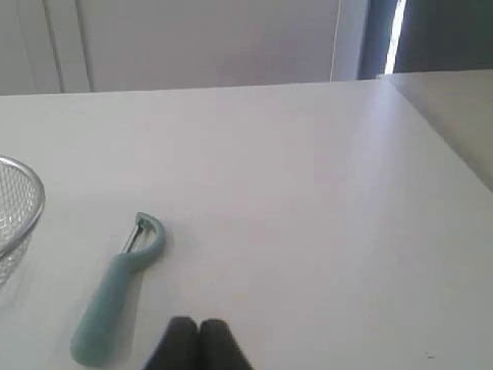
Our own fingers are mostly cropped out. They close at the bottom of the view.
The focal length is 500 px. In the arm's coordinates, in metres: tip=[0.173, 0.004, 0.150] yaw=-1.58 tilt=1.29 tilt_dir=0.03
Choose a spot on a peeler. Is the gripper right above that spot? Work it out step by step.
Peeler: at (110, 297)
Spot straight below the gripper: below the picture
Error right in the picture ≈ -0.076 m
Error up in the picture ≈ 0.176 m
Picture right, in the arm's axes = (cos(yaw), sin(yaw)) = (cos(-1.58), sin(-1.58)) = (-0.009, -1.000)
Picture up, in the arm's axes = (-sin(yaw), cos(yaw)) = (1.000, -0.009)
Move = error right × picture right + error up × picture up = -0.076 × (-0.009, -1.000) + 0.176 × (1.000, -0.009) = (0.177, 0.074) m
New position = tip + move = (0.173, 0.004) + (0.177, 0.074) = (0.350, 0.078) m
Length of the move = √(0.177² + 0.074²) = 0.192 m
Lined up (within 0.02 m)? 0.192 ≥ 0.02, so no
